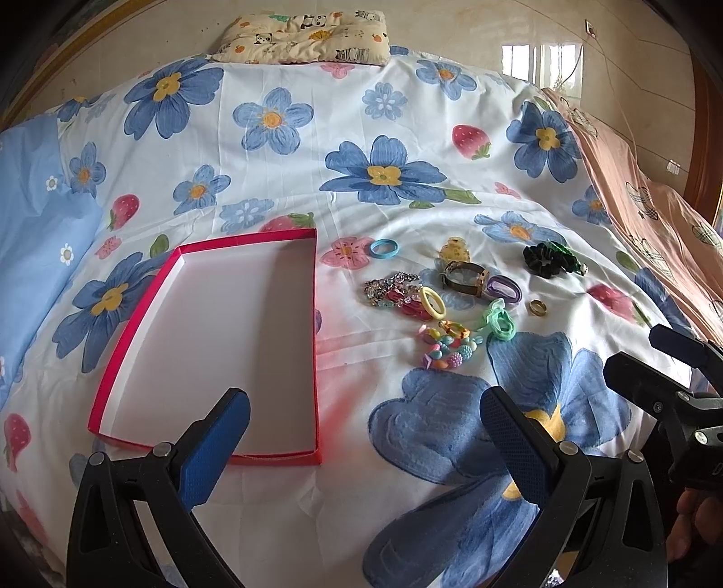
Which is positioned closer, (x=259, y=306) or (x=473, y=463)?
(x=473, y=463)

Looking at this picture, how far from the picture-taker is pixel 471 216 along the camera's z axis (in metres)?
0.47

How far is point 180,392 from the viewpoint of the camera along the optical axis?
0.20m

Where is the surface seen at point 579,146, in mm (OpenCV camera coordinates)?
(630, -482, 533)

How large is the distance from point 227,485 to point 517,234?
52.0 centimetres

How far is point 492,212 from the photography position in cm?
47.8

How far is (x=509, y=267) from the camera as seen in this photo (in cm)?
35.1

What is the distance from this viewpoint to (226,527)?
12.3 centimetres

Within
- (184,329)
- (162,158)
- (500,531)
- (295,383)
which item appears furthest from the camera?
(162,158)

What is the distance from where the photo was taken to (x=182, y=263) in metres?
0.34

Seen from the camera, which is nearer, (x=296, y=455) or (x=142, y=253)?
(x=296, y=455)

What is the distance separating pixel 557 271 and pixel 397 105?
544mm

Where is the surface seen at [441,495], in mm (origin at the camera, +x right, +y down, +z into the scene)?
(47, 116, 143)

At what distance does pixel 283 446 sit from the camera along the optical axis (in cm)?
17.6

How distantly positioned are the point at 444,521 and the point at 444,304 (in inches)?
8.69

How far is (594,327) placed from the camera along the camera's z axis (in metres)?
0.24

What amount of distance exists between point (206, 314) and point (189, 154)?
1.554ft

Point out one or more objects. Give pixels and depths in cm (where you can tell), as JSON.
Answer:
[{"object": "blue hair tie", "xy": [384, 248]}, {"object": "chain bracelet", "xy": [388, 287]}, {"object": "yellow hair clip", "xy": [453, 250], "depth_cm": 35.3}, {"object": "pink blanket", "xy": [654, 203]}, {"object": "gold ring", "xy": [538, 309]}, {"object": "black scrunchie", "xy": [542, 260], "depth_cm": 34.6}]
